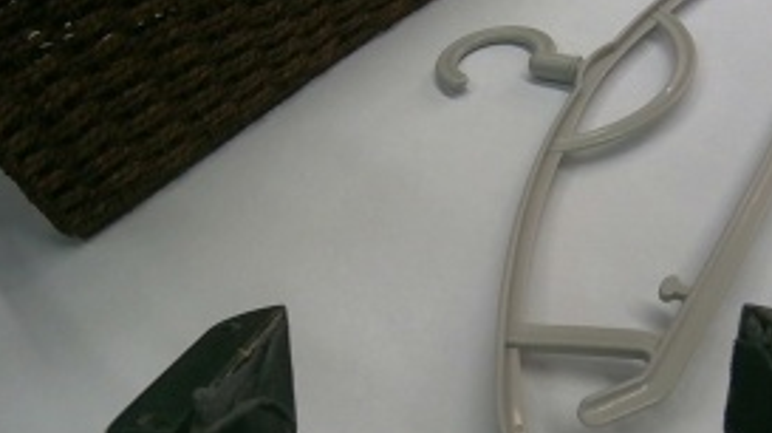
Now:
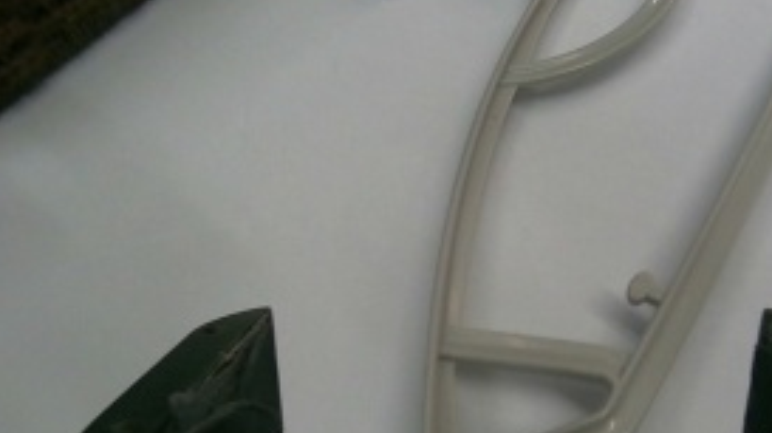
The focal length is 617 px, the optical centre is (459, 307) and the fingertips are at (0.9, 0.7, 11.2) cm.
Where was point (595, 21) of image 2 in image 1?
[623, 106]
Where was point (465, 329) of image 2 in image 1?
[526, 324]
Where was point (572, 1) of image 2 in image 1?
[604, 93]
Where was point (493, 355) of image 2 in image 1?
[551, 340]
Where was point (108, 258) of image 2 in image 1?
[234, 292]
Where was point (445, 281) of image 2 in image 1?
[509, 292]
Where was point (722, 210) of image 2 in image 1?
[735, 231]
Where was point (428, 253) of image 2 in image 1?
[494, 275]
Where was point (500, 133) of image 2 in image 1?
[550, 187]
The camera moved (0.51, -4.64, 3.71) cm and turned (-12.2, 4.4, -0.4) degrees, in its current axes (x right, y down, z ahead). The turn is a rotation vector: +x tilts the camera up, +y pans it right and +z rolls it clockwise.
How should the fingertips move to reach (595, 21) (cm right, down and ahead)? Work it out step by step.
Same point in image 1: (623, 106)
Lens distortion: small
With the camera's turn undone = (623, 106) rotated by (12.2, -4.4, 0.4) degrees = (589, -46)
Disparity in y = -46 - 21 = -67 px
Pixels from centre = -46 - 307 = -353 px
Depth = (focal length * move down - pixels from centre * move ahead) / disparity = (617 * (-4.64) - (-353) * 3.71) / (-67) = (-2862.88 - (-1309.63)) / (-67) = -1553.25 / (-67) = 23.2 cm
Right of the camera = (x - centre x) * depth / focal length = (595 - 459) * 23.2 / 617 = 5.1 cm
Down from the camera = (y - centre y) * depth / focal length = (21 - 307) * 23.2 / 617 = -10.8 cm
Offset = (right, down, depth) - fingertips = (5.1, -10.8, 23.2) - (0.9, 0.7, 11.2) = (4.2, -11.5, 12.0) cm
Between the fingers? no
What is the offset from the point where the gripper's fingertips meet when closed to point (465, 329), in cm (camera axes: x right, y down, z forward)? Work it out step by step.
Same point in image 1: (526, 324)
Lens distortion: small
With the camera's turn undone = (526, 324) rotated by (12.2, -4.4, 0.4) degrees = (479, 192)
Disparity in y = 192 - 329 = -137 px
Pixels from centre = 192 - 307 = -115 px
Depth = (focal length * move down - pixels from centre * move ahead) / disparity = (617 * (-4.64) - (-115) * 3.71) / (-137) = (-2862.88 - (-426.65)) / (-137) = -2436.23 / (-137) = 17.8 cm
Right of the camera = (x - centre x) * depth / focal length = (465 - 459) * 17.8 / 617 = 0.2 cm
Down from the camera = (y - centre y) * depth / focal length = (329 - 307) * 17.8 / 617 = 0.6 cm
Offset = (right, down, depth) - fingertips = (0.2, 0.6, 17.8) - (0.9, 0.7, 11.2) = (-0.7, -0.1, 6.6) cm
Between the fingers? no
